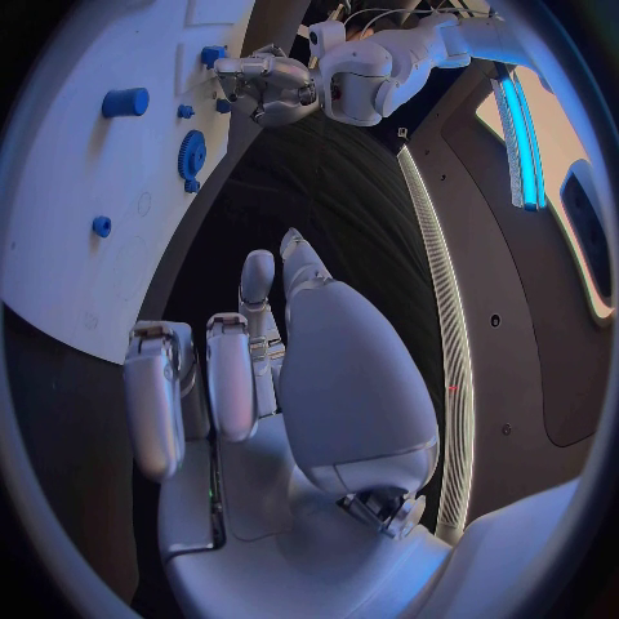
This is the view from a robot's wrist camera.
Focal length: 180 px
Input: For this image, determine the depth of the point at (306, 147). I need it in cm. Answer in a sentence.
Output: Seen from the camera, the point at (306, 147) lies at a depth of 101 cm.
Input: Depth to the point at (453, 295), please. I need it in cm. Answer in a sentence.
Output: In this image, the depth of the point at (453, 295) is roughly 113 cm.
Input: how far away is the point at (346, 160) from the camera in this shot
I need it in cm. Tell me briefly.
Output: The point at (346, 160) sits 120 cm from the camera.
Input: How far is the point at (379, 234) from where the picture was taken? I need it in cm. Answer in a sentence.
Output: The point at (379, 234) has a depth from the camera of 110 cm.
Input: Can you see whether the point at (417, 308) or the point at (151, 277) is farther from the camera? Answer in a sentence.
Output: In terms of distance to the camera, between the point at (417, 308) and the point at (151, 277) the larger belongs to the point at (417, 308).
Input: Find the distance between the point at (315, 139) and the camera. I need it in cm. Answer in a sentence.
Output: Measured from the camera, the point at (315, 139) is 109 cm away.
